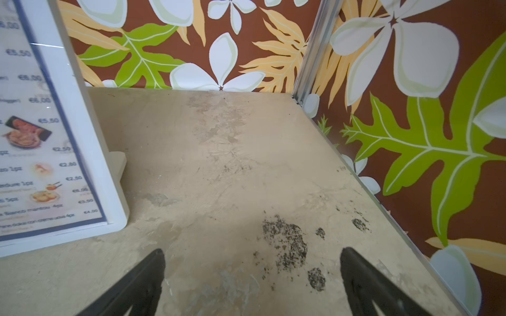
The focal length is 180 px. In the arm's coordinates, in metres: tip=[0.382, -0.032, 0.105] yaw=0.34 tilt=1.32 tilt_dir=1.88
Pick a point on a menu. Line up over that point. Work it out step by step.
Menu: pixel (48, 196)
Where the gripper would land: (236, 304)
Offset right in the image ≈ -0.159 m
Offset up in the image ≈ 0.047 m
Image right, in the arm's axes = (cos(yaw), sin(yaw)) = (cos(0.34), sin(0.34)) = (0.943, 0.333)
Image up, in the arm's axes = (-sin(yaw), cos(yaw)) = (-0.333, 0.943)
Move = offset right · image right + offset up · image up = -0.159 · (0.943, 0.333) + 0.047 · (-0.333, 0.943) = (-0.166, -0.009) m
Goal = tip + move = (0.382, -0.032) + (-0.166, -0.009) = (0.216, -0.041) m
Length of the move = √((-0.166)² + (-0.009)²) = 0.166 m
Lined up already (within 0.02 m)? 0.166 ≥ 0.02, so no
